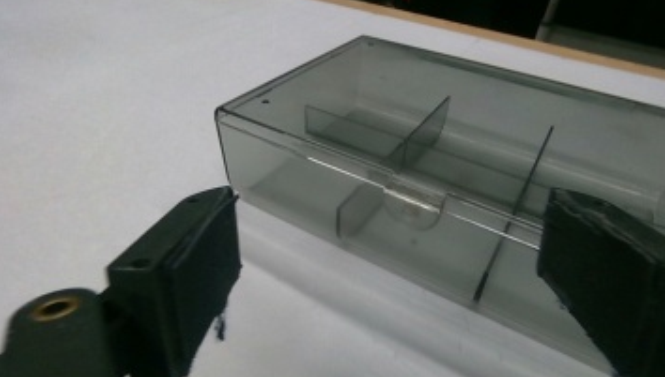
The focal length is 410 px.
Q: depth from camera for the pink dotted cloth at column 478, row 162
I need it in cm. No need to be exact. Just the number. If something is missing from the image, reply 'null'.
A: null
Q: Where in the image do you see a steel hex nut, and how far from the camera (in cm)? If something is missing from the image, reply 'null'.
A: null
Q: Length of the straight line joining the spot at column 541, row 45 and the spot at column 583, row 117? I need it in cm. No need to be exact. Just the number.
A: 26
